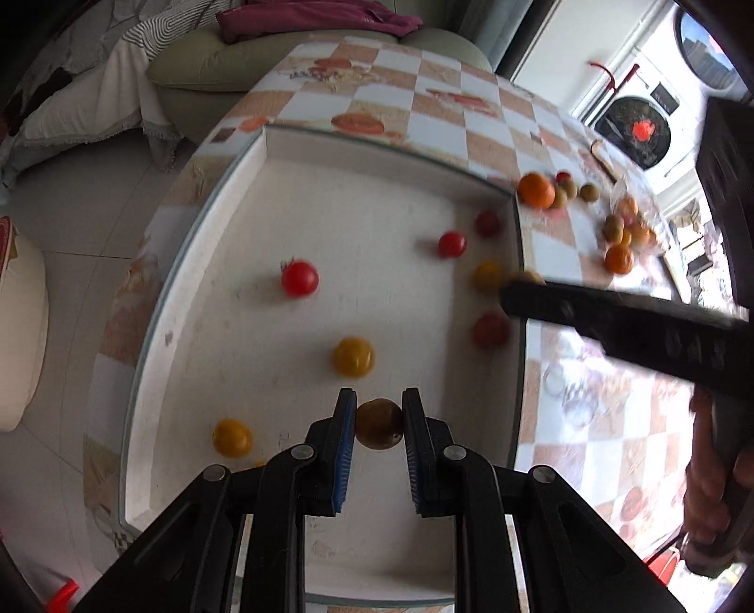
Can I get the width of the red tomato at (299, 278)? Give it in centimetres.
=> 2.3 centimeters, roughly.
Which is at less depth: the yellow tomato at (232, 437) or the red tomato at (299, 278)?
=> The yellow tomato is nearer.
Which of the small brown fruit at (380, 423) or the white tray at (358, 156) is the shorter distance from the camera?
=> The small brown fruit is nearer the lens.
